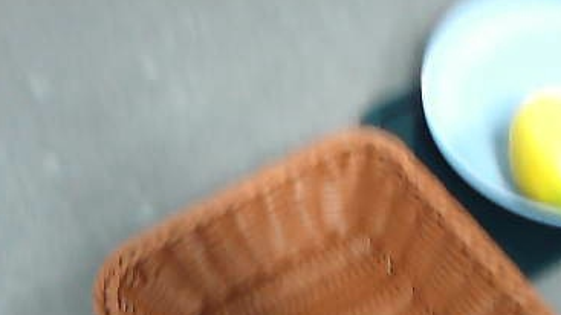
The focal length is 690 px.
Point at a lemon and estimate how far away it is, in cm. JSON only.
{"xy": [560, 155], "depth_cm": 41.7}
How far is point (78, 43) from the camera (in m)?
0.553
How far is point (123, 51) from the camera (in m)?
0.547
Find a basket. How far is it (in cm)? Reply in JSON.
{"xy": [341, 254], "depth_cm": 43.7}
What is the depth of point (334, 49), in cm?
54.0
